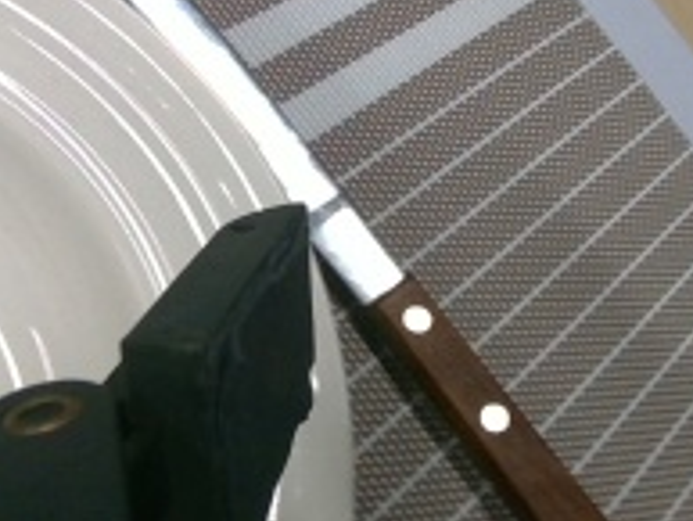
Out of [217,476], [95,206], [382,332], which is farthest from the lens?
[382,332]

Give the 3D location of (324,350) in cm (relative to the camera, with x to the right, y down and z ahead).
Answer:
(-0.3, 1.6, 14.0)

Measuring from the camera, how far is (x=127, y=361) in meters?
0.072

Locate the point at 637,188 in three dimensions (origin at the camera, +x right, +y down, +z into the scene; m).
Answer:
(0.082, -0.020, 0.210)

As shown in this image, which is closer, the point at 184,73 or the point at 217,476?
the point at 217,476

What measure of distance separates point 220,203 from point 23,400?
7.4 centimetres

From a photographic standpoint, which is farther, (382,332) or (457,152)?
(457,152)

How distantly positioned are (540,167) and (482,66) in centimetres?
3.2

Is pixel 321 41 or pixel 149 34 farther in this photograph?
pixel 321 41

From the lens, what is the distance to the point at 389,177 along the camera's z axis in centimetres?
19.1

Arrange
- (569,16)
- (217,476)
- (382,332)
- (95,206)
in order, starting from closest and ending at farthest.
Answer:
(217,476), (95,206), (382,332), (569,16)

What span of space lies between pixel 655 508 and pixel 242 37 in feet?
0.504

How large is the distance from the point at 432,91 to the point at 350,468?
10.6 centimetres

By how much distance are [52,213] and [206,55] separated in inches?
2.25

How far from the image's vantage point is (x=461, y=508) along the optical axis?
0.175 meters

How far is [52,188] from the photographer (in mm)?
145

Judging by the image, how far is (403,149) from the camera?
0.638 ft

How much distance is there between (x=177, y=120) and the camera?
0.474 ft

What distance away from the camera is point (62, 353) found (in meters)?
0.146

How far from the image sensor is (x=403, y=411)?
17.7cm

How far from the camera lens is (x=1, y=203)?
147mm

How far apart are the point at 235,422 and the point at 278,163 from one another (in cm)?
11.2

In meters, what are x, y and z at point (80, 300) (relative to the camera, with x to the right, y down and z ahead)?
(-0.045, 0.007, 0.144)
